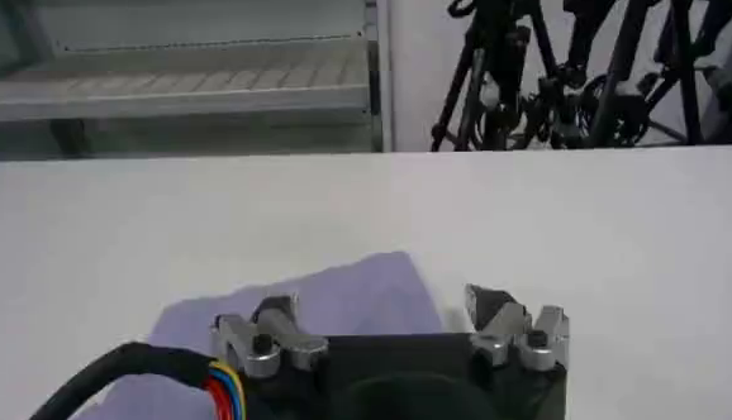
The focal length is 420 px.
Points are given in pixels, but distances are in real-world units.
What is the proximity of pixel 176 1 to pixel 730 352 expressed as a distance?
1224mm

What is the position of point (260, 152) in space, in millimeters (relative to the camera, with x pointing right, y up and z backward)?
(-304, 165, -1214)

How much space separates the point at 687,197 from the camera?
310 millimetres

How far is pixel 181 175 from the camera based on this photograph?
392mm

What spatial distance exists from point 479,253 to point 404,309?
0.229 ft

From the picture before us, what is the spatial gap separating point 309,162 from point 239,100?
45.1 centimetres

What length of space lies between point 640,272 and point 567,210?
0.229ft

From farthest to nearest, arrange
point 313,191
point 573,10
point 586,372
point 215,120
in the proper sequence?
point 215,120
point 573,10
point 313,191
point 586,372

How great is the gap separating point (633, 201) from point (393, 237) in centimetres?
18.6

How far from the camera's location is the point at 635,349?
0.207m

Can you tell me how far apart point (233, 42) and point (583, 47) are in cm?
82.9

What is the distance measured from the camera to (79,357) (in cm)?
22.8

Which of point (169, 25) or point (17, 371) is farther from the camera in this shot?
point (169, 25)

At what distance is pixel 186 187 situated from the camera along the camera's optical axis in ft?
1.226

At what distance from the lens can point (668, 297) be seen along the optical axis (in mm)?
233

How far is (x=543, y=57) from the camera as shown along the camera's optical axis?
0.855m

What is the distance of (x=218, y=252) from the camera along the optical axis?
0.968 feet

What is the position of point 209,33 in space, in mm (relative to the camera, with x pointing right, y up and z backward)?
(-404, 455, -1087)

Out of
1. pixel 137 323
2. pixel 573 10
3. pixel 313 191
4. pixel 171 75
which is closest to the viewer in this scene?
pixel 137 323

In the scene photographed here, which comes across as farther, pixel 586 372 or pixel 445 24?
pixel 445 24

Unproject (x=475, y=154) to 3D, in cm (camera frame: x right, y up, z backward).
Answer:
(10.1, 5.1, -38.5)

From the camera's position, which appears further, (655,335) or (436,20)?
(436,20)

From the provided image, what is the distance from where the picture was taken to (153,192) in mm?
370
